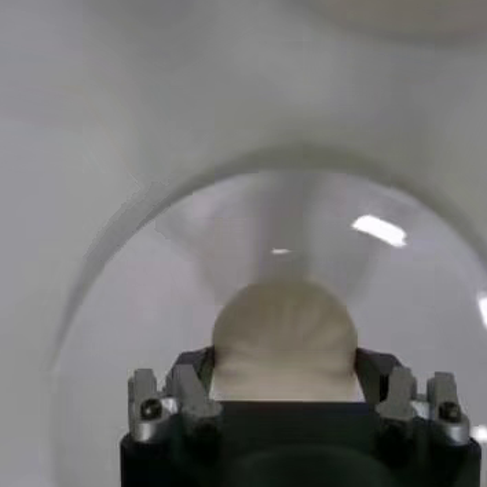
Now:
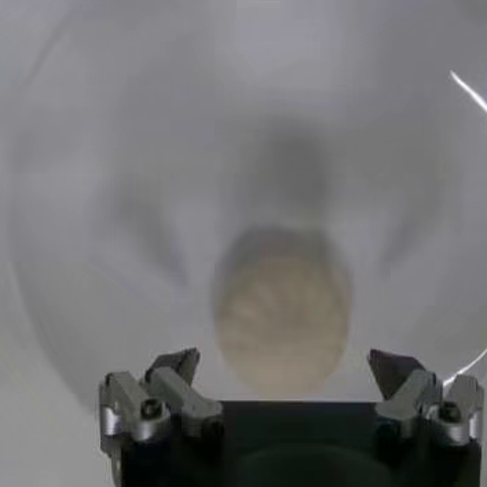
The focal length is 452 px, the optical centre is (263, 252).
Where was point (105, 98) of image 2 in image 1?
[144, 304]
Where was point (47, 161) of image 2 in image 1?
[89, 360]
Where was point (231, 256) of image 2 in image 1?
hidden
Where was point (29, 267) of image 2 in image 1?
[67, 452]
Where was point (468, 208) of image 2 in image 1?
[462, 396]
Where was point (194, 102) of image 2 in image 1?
[222, 303]
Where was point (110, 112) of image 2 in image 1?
[148, 315]
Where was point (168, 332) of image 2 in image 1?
out of view
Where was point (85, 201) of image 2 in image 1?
[121, 392]
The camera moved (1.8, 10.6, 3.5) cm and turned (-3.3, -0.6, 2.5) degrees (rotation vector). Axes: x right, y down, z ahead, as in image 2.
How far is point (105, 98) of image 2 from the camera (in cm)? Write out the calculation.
In image 1: (144, 304)
Lens distortion: small
With the camera's turn undone = (144, 304) rotated by (3.3, 0.6, -2.5) degrees = (151, 283)
Disparity in y = 283 − 98 = 185 px
Pixels from centre = 283 − 252 = 31 px
Depth = (focal length × move down − pixels from centre × move ahead) ÷ disparity = (452 × 10.6 − 31 × 3.5) ÷ 185 = (4791.2 − 108.5) ÷ 185 = 4682.7 ÷ 185 = 25.3 cm
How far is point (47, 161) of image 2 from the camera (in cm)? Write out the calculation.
In image 1: (89, 360)
Lens distortion: small
With the camera's turn undone = (89, 360) rotated by (3.3, 0.6, -2.5) degrees = (101, 340)
Disparity in y = 340 − 161 = 179 px
Pixels from centre = 340 − 252 = 88 px
Depth = (focal length × move down − pixels from centre × move ahead) ÷ disparity = (452 × 10.6 − 88 × 3.5) ÷ 179 = (4791.2 − 308) ÷ 179 = 4483.2 ÷ 179 = 25.0 cm
